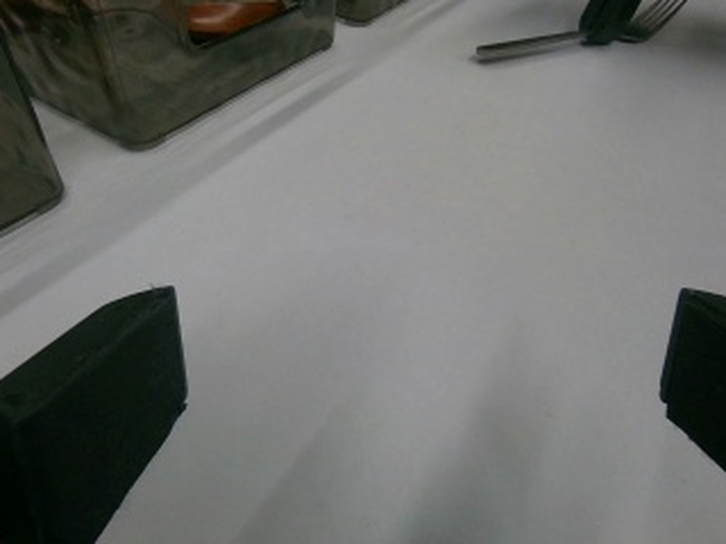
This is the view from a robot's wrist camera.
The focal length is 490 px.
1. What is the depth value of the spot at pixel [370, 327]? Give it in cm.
That's 16.4 centimetres.
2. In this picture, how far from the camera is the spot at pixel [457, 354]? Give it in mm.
Maybe 160 millimetres.
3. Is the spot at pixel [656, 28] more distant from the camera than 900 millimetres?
no
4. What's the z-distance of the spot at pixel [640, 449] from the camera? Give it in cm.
Somewhere near 14.4 centimetres.
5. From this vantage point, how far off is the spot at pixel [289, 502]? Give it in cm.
12.6 centimetres or so.
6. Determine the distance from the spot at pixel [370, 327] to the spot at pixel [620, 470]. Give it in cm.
Roughly 8.5 centimetres.
